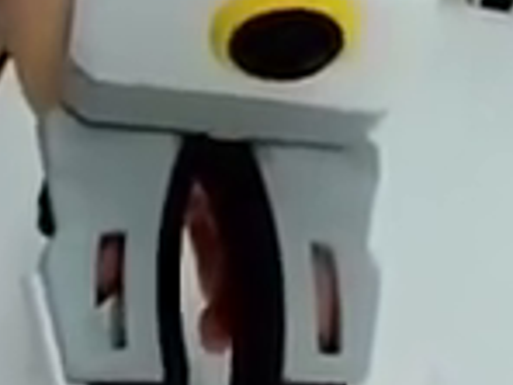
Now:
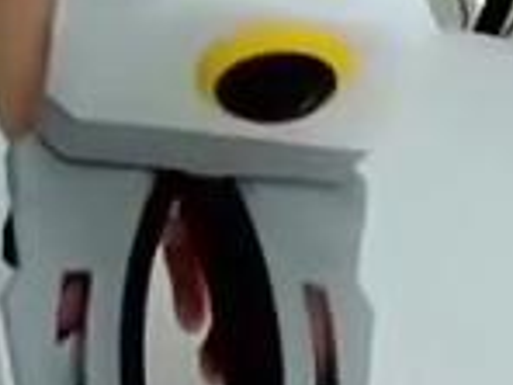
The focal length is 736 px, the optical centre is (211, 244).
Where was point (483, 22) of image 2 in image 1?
out of view
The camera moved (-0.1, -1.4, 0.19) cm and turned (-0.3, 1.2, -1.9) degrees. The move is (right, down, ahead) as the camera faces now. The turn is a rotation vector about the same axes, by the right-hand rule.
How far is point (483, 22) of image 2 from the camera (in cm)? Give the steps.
Same point in image 1: out of view, so can't triangulate
Depth ≈ 78.6 cm
